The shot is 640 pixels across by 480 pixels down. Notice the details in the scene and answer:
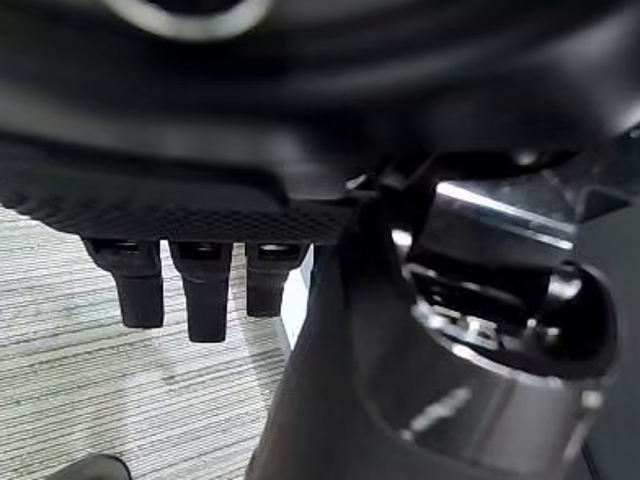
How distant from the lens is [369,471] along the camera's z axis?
6.8cm

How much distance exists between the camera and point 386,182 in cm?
7.0

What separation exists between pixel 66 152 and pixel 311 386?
4.8 centimetres

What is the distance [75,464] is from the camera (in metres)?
0.46

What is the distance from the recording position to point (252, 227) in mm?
83

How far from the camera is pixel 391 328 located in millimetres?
66

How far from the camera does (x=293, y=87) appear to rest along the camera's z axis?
53 mm

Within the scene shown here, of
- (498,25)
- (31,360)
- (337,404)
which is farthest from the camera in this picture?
(31,360)

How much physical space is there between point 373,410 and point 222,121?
0.139 feet

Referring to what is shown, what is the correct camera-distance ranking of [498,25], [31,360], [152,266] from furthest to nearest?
[31,360] > [152,266] > [498,25]

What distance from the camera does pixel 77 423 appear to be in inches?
21.35

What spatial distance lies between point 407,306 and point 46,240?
0.63 metres

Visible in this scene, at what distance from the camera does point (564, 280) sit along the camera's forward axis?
0.07 meters

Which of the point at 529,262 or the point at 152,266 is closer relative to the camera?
the point at 529,262

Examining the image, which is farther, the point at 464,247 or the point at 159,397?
the point at 159,397

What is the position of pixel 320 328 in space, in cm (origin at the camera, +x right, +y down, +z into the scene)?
(0.0, 1.4, 7.8)

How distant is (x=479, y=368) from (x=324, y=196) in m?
0.03

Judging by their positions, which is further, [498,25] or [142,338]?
[142,338]

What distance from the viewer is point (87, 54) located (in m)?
0.05

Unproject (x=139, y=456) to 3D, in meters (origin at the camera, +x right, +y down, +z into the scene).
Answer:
(-0.220, 0.263, 0.561)

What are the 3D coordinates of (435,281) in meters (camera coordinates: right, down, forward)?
(0.017, 0.006, 0.073)

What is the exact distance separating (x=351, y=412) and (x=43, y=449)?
1.943 feet

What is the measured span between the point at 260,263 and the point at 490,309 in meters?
0.07
